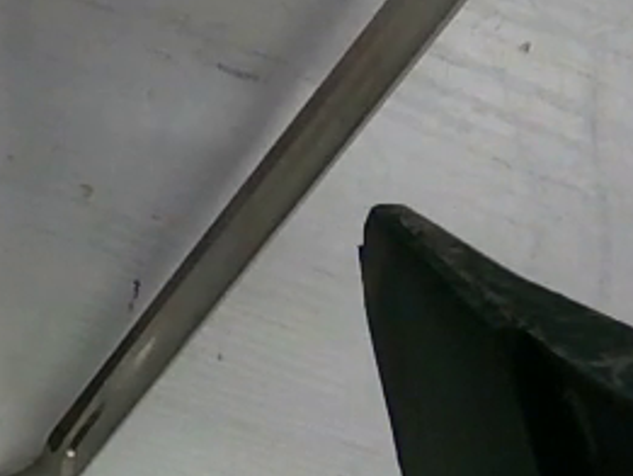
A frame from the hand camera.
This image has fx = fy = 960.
the surface at 335,10 depth value - 176 millimetres.
the surface at 318,193 or the surface at 498,435 in front - The surface at 498,435.
which farther the surface at 401,246 or the surface at 124,35 - The surface at 124,35.
the surface at 517,159 depth estimate - 198 millimetres.
the surface at 161,185 depth (from camera) - 195 millimetres.
dist the surface at 161,185 to the surface at 517,159 - 71 millimetres.
